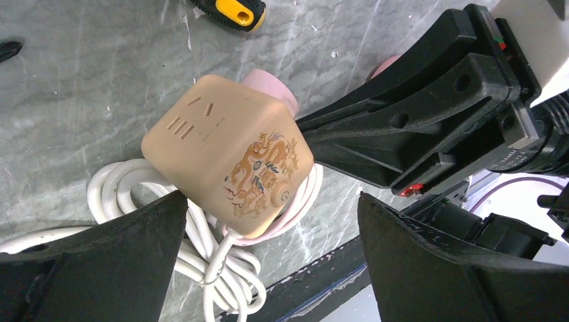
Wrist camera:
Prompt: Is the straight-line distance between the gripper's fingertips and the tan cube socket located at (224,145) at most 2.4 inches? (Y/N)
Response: Y

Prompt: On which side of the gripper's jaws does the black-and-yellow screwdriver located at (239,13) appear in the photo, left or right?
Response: left

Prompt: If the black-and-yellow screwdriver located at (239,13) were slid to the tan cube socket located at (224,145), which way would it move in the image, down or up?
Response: down

